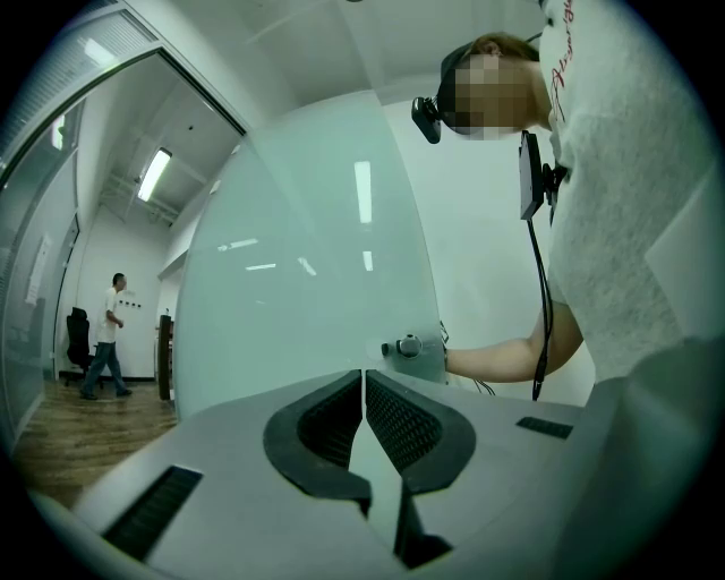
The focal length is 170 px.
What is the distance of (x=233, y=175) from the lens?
2.270 feet

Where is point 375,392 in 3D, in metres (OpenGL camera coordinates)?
(0.008, -0.062, -0.092)

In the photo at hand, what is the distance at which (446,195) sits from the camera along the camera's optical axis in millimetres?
602

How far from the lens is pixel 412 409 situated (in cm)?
6.7

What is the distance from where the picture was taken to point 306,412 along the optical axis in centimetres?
6.3

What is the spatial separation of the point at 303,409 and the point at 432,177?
823mm

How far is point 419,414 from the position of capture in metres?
0.064

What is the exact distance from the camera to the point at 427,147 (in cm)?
65.3

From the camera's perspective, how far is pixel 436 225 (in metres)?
0.601

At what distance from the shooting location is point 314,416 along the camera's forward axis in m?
0.066

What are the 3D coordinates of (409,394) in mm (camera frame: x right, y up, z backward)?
(23, -53, -75)

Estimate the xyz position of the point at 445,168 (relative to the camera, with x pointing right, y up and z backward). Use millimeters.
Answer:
(363, 523, -610)

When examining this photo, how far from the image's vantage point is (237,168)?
70.8cm
